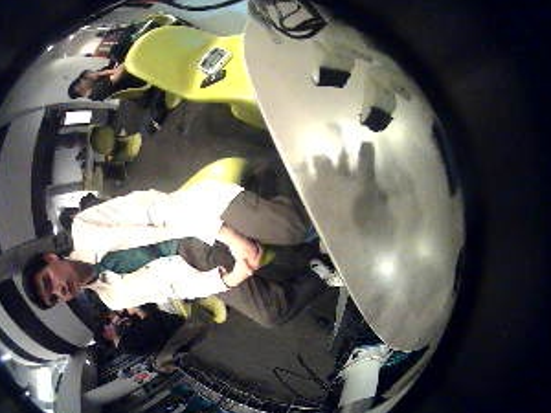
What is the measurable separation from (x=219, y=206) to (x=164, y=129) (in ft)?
5.680

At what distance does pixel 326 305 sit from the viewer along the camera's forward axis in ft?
2.916

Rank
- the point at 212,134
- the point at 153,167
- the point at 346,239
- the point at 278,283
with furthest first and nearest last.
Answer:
the point at 153,167 > the point at 212,134 > the point at 278,283 > the point at 346,239

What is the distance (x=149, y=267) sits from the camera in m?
0.316

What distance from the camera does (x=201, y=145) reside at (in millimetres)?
1147

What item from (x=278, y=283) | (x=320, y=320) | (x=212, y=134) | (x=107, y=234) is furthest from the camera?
(x=212, y=134)

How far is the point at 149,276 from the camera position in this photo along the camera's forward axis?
0.305m

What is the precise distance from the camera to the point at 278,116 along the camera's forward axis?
0.164 metres

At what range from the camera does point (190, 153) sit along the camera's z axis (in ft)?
3.899

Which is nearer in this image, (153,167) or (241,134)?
(241,134)

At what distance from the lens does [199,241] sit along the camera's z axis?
44.7cm

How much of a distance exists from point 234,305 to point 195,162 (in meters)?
1.292

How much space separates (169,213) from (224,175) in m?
0.282

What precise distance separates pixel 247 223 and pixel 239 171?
10.09 inches

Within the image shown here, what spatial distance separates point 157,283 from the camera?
12.45 inches

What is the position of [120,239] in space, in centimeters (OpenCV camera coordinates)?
(-45.5, 8.5, 22.6)

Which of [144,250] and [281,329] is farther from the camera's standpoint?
[281,329]

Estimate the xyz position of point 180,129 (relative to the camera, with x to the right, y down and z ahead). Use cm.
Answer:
(-93.7, -91.6, 118.9)

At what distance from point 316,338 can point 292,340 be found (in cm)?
22.5

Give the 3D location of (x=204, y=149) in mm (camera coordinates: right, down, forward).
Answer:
(-612, -563, 1143)

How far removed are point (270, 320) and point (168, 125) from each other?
2085 millimetres

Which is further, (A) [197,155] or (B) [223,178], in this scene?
(A) [197,155]

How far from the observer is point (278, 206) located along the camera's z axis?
0.456 m
